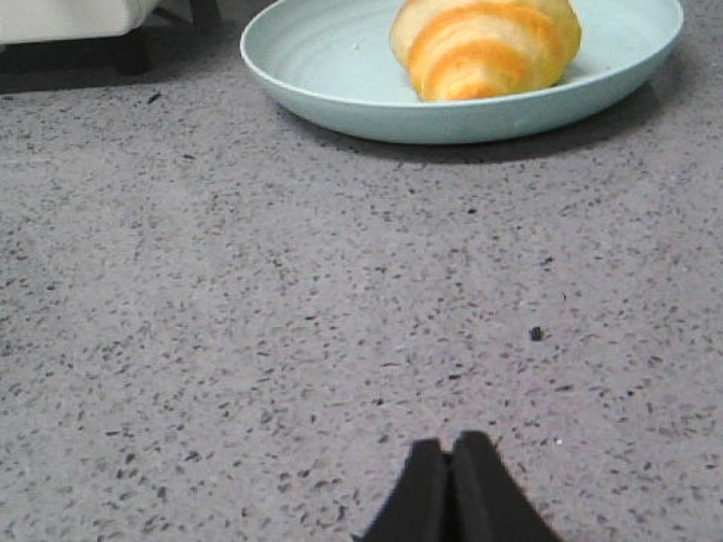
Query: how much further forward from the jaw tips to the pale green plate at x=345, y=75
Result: 26.9 centimeters
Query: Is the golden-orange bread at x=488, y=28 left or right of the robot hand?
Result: right
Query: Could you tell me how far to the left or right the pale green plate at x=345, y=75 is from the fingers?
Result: 5.0 centimeters left
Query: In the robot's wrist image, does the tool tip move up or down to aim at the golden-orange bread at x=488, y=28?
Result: up
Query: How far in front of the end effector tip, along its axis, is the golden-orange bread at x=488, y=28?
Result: 20.9 centimeters
